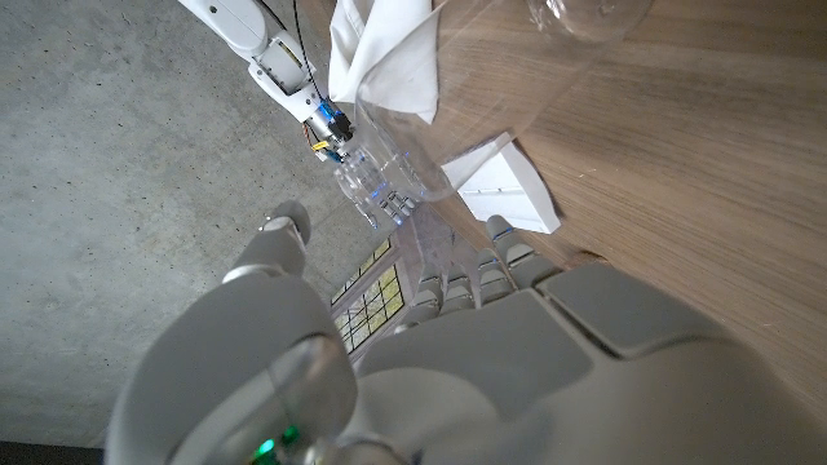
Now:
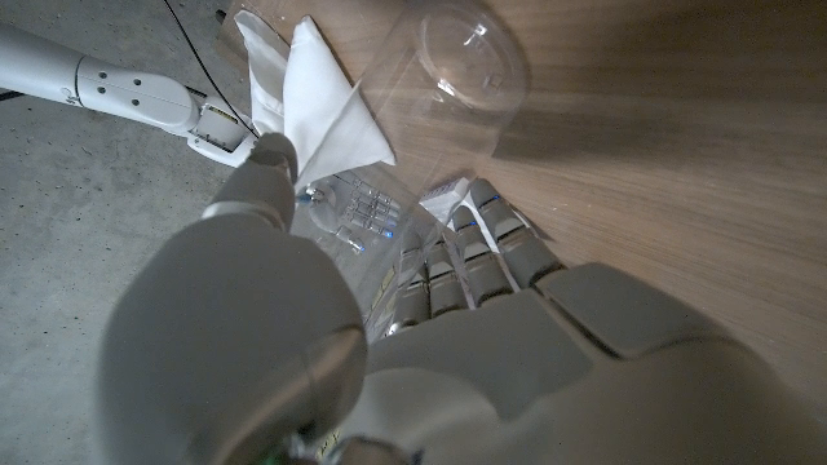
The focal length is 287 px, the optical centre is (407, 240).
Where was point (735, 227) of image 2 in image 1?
[733, 187]
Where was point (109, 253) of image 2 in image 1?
[119, 129]
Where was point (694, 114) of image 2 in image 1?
[738, 68]
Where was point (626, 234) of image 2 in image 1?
[638, 202]
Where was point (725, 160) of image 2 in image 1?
[747, 115]
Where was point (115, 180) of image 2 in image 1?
[146, 58]
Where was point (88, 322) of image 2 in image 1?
[80, 191]
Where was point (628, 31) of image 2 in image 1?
out of view
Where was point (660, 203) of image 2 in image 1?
[681, 163]
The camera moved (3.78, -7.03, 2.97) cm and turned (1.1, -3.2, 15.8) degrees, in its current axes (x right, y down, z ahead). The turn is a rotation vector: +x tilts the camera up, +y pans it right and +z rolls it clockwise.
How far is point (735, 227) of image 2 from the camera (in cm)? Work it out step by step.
In image 1: (733, 187)
Lens distortion: small
Corrected for the turn = (733, 187) rotated by (-1.1, 3.2, -15.8) degrees = (741, 95)
Disparity in y = 95 - 227 = -132 px
Pixels from centre = 95 - 240 = -145 px
Depth = (focal length * move down - pixels from centre * move ahead) / disparity = (287 * (-7.03) - (-145) * 2.97) / (-132) = (-2017.61 - (-430.65)) / (-132) = -1586.96 / (-132) = 12.0 cm
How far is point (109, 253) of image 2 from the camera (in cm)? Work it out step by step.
In image 1: (119, 129)
Lens distortion: small, but non-square pixels can throw off triangulation
Depth ≈ 71.1 cm
